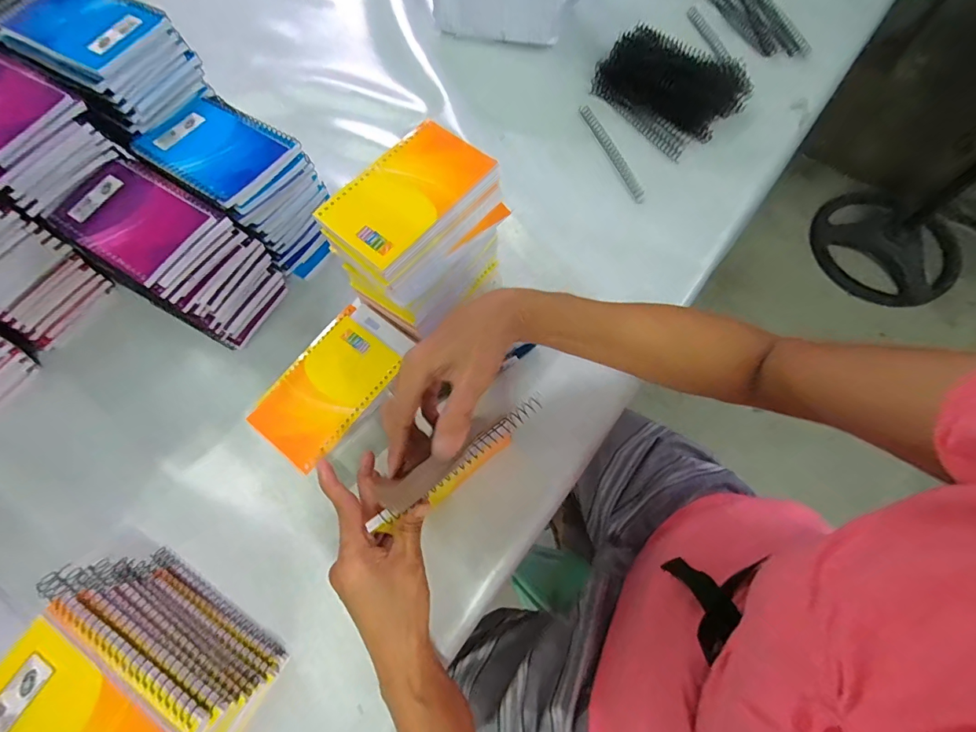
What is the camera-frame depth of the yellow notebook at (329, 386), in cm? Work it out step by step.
Edge pixels: (392, 325), (277, 449)
Actual size across the view ≈ 15.7 cm
Apparent size = sqrt((392 - 277)^2 + (449 - 325)^2) = 169 px
Focal length ≈ 440 px
Distance = focal length * actual size / apparent size = 440 * 15.7 / 169 = 40.9 cm
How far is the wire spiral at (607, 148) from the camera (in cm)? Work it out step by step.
Edge pixels: (583, 105), (642, 202)
Actual size across the view ≈ 13.5 cm
Apparent size = sqrt((642 - 583)^2 + (202 - 105)^2) = 114 px
Distance = focal length * actual size / apparent size = 440 * 13.5 / 114 = 52.1 cm
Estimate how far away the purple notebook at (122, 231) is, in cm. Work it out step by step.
Edge pixels: (82, 183), (178, 258)
Actual size across the view ≈ 10.8 cm
Apparent size = sqrt((178 - 82)^2 + (258 - 183)^2) = 122 px
Distance = focal length * actual size / apparent size = 440 * 10.8 / 122 = 39.0 cm
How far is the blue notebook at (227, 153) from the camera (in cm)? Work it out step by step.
Edge pixels: (132, 143), (300, 151)
Actual size across the view ≈ 15.8 cm
Apparent size = sqrt((300 - 132)^2 + (151 - 143)^2) = 168 px
Distance = focal length * actual size / apparent size = 440 * 15.8 / 168 = 41.4 cm
